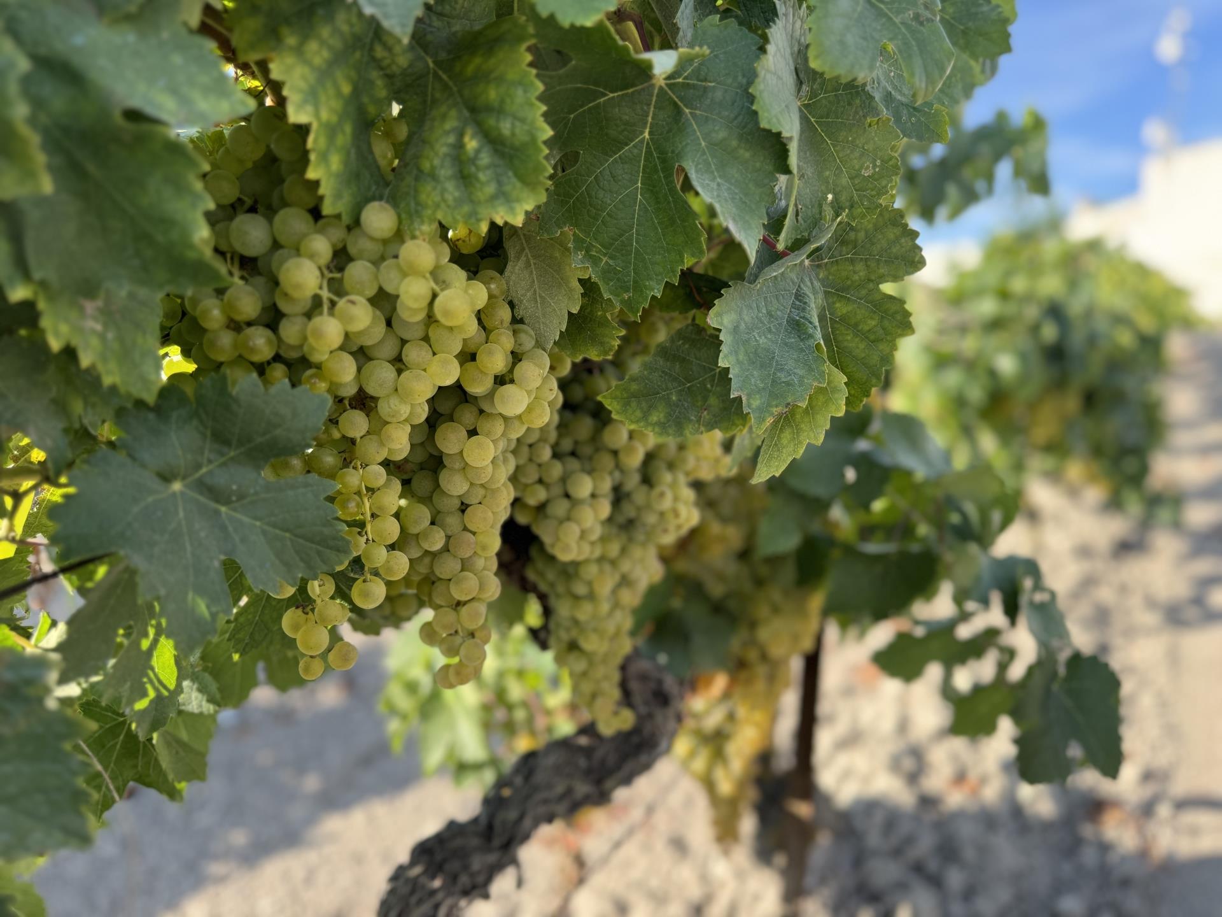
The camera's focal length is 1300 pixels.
Operator: Depth to the bunch of green grapes at pixel <378, 376>, please. Report lengths in cm.
Robot: 48.8 centimeters
Operator: What would the bunch of green grapes at pixel <378, 376> measure tip to tip? Report lengths in cm.
Robot: 22.5 centimeters
Operator: The bunch of green grapes at pixel <378, 376> — how wide is it in reality? Report lengths in cm.
Robot: 13.1 centimeters
Operator: Is the lobed vine leaf at pixel <652, 148> more than 18 centimeters wide, edge to edge? (Y/N)
Robot: N
Operator: From the camera, how far is the lobed vine leaf at pixel <652, 148>? Report lengths in cm.
Robot: 51.6 centimeters
